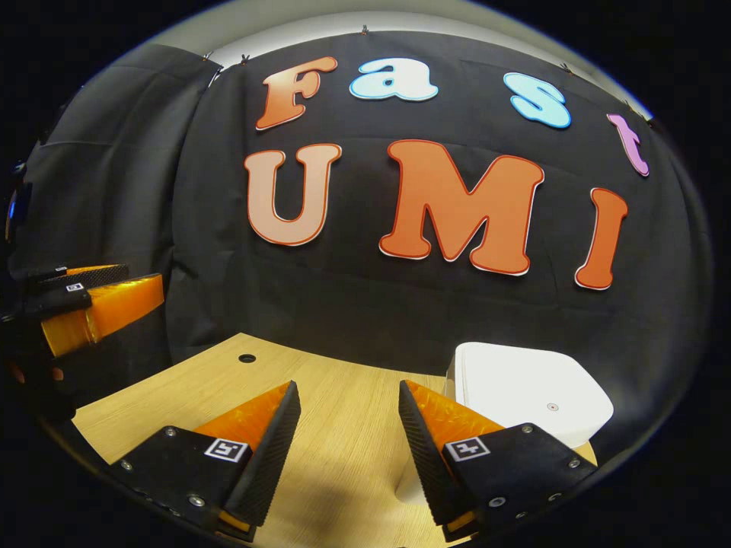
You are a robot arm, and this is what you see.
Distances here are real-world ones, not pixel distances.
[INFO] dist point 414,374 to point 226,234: 750 millimeters
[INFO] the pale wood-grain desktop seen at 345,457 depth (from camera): 323 millimeters
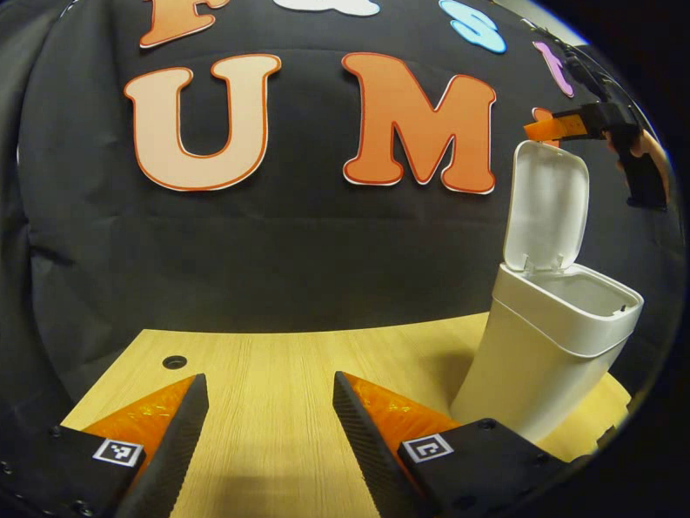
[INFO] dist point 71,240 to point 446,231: 801 millimeters
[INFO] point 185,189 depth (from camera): 444 millimeters
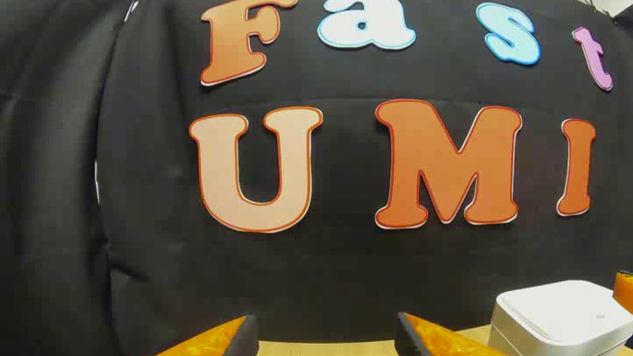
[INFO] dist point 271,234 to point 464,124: 487 millimeters
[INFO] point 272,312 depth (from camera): 555 millimeters
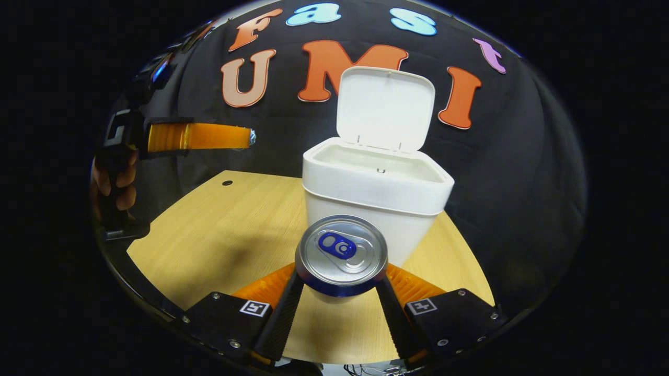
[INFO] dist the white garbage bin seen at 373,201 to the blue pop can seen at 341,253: 109 millimeters
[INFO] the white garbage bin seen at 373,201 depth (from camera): 194 millimeters
